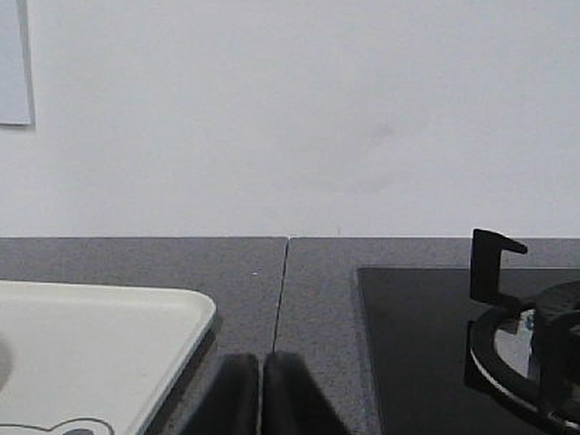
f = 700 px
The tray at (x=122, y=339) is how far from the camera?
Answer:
18.6 in from the camera.
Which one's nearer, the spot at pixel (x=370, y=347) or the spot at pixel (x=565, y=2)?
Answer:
The spot at pixel (x=370, y=347) sits closer.
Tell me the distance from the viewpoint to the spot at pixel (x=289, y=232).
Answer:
It's about 27.7 in away.
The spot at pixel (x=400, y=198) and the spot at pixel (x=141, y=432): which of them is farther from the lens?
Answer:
I think the spot at pixel (x=400, y=198).
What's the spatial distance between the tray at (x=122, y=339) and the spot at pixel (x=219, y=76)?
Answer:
About 11.3 in, straight-line.
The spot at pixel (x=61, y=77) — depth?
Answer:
About 26.0 in from the camera.
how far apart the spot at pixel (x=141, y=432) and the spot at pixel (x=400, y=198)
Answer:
approx 15.8 in
